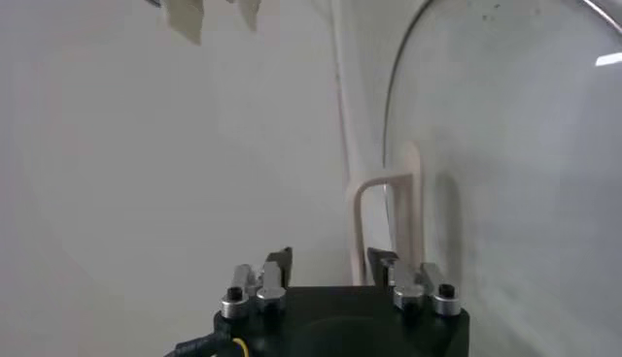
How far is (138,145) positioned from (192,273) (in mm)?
269

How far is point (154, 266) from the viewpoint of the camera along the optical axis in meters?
0.628

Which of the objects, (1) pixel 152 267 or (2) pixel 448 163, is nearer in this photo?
(2) pixel 448 163

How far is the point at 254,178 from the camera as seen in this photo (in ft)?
2.029

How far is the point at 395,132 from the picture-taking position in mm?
321

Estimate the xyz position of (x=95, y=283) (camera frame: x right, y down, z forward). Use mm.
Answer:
(-431, 202, 623)

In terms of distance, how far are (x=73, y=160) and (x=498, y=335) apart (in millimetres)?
692

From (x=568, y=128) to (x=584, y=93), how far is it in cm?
1.4

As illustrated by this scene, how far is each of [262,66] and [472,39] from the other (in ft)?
1.550

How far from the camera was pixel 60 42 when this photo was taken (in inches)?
21.69

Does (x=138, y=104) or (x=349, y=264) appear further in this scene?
(x=349, y=264)

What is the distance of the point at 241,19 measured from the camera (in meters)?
0.573

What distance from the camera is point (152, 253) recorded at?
0.624 metres

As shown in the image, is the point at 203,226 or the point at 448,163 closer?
the point at 448,163

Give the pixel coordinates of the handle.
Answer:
(389, 179)

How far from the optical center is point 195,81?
581mm

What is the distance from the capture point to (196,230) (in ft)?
2.047

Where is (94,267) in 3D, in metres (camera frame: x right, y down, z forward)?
(-0.429, 0.168, 0.618)
